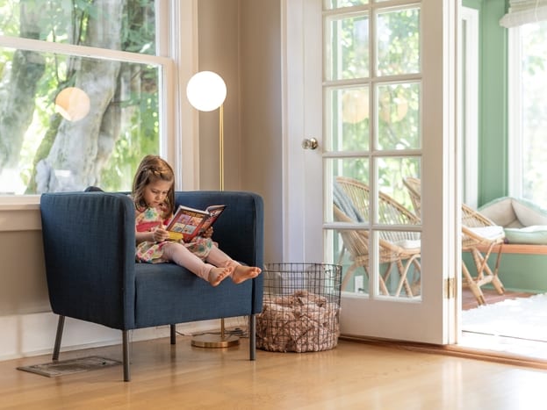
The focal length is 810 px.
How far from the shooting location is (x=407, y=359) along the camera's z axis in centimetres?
357

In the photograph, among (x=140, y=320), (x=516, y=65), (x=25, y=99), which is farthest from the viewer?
(x=516, y=65)

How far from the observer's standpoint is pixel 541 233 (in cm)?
604

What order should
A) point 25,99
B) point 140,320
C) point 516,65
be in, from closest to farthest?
point 140,320, point 25,99, point 516,65

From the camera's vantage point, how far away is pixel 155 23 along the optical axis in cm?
425

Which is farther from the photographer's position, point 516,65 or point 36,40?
point 516,65

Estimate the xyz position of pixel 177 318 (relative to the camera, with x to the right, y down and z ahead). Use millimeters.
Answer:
(-384, 454, 3256)

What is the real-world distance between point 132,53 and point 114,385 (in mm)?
1794

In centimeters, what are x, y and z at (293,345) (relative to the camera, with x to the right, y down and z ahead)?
(9, 65, 373)

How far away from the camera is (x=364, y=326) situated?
155 inches

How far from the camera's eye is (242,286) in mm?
3458

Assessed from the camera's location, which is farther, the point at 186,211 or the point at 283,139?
the point at 283,139

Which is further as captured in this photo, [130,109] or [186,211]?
[130,109]

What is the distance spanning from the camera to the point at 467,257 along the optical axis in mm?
6280

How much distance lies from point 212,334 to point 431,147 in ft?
4.70

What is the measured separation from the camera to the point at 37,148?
12.4ft

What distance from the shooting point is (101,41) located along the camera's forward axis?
158 inches

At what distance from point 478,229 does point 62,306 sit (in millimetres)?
3173

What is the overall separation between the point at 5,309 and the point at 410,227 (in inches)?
73.8

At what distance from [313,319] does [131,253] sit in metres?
1.01

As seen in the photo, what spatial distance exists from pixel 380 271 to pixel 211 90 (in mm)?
1208

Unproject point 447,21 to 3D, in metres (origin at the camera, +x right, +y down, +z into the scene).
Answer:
(0.80, -0.85, 3.75)

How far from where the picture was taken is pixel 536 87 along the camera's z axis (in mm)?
6620
